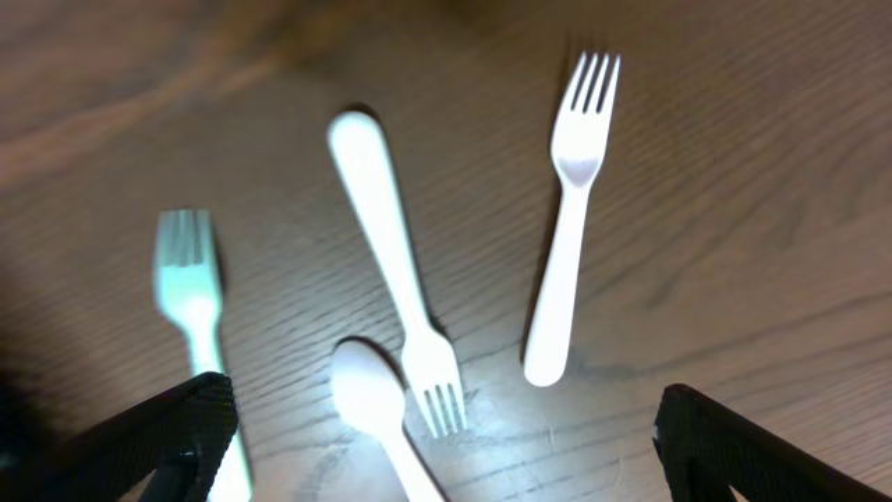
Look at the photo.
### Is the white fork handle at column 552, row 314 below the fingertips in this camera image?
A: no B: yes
A

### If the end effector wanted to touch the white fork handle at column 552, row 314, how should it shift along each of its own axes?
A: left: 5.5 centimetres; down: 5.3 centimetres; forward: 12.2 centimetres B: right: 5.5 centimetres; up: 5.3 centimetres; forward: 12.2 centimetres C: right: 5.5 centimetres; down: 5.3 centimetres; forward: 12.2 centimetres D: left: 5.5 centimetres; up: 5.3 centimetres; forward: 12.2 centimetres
C

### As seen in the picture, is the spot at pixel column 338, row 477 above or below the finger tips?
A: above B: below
B

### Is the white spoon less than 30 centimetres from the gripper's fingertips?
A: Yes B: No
A

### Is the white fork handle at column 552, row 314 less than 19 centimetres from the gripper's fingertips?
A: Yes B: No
A

